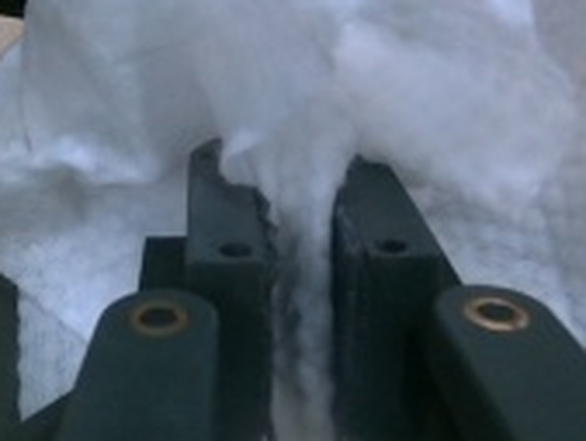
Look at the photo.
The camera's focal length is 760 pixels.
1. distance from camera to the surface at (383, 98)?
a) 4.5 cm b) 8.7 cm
b) 8.7 cm
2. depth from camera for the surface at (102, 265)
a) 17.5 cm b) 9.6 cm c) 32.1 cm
b) 9.6 cm
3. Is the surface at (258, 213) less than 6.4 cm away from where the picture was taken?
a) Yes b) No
b) No
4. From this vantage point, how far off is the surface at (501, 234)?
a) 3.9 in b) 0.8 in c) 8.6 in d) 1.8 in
a) 3.9 in
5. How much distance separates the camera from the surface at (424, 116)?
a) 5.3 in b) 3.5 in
b) 3.5 in
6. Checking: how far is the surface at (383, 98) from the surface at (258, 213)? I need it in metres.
0.020 m
